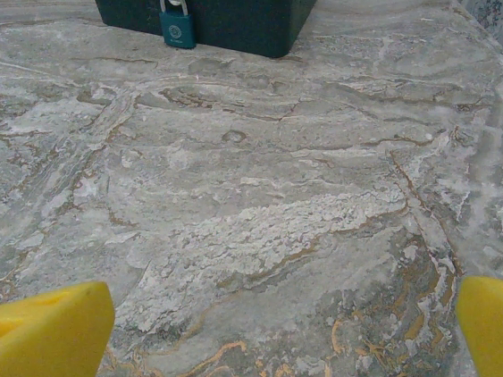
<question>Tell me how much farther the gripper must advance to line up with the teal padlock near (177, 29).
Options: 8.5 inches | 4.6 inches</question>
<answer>8.5 inches</answer>
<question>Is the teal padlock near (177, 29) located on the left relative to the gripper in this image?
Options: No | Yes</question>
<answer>Yes</answer>
